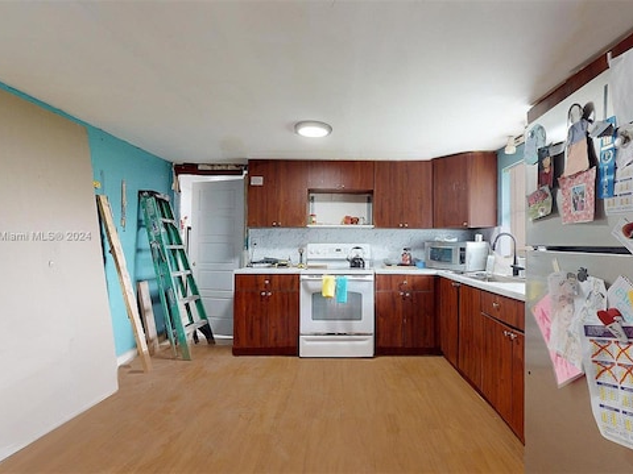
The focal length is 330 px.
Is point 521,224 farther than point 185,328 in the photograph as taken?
No

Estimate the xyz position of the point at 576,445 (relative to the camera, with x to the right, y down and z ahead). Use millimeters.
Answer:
(788, 631, 916)

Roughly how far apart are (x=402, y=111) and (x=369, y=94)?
375 millimetres

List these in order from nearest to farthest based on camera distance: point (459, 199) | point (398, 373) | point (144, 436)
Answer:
point (144, 436), point (398, 373), point (459, 199)

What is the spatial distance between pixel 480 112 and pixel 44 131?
3.04 meters

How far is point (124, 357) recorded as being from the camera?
10.8ft

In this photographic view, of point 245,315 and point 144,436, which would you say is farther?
point 245,315

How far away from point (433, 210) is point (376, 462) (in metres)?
2.67

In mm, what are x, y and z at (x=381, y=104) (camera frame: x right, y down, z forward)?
(462, -920, 2223)

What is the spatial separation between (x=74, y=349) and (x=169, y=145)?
6.52 feet

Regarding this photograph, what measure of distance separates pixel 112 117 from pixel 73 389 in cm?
198

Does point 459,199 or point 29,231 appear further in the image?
point 459,199

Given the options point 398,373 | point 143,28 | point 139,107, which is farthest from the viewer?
point 398,373

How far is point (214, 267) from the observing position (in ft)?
13.8

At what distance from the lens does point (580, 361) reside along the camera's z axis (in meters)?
0.90

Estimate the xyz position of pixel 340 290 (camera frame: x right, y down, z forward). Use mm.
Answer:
(260, 535, 3256)

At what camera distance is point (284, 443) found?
1929mm

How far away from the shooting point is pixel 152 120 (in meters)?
2.70

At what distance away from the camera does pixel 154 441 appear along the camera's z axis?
6.58ft

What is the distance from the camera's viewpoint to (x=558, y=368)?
3.28 ft

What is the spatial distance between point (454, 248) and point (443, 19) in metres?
2.41

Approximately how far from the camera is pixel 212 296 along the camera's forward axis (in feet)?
13.8

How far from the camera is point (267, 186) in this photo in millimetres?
3810
